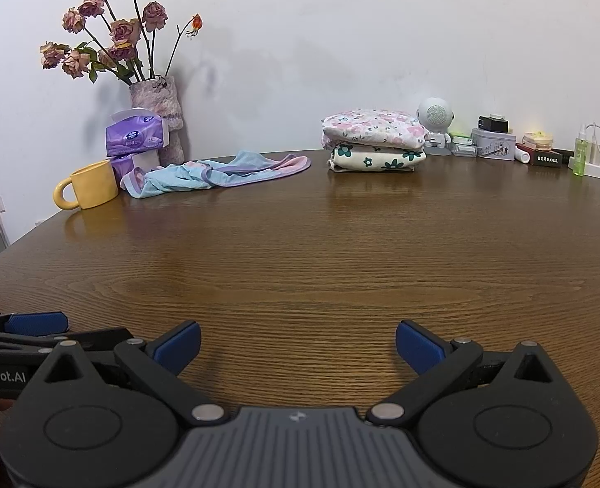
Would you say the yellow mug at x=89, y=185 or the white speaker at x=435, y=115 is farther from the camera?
The white speaker
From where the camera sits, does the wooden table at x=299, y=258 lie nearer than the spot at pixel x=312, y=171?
Yes
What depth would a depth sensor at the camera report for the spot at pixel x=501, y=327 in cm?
17.0 cm
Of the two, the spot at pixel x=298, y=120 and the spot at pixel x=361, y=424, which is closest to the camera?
The spot at pixel x=361, y=424
